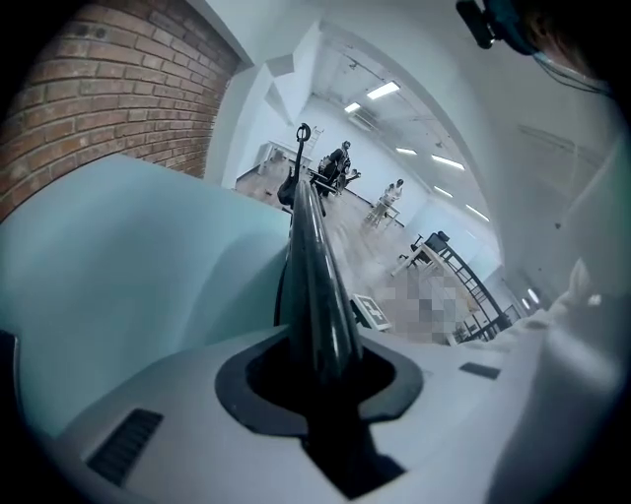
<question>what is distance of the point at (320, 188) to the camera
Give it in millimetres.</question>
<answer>1457</answer>
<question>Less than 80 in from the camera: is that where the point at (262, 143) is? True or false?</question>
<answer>false</answer>
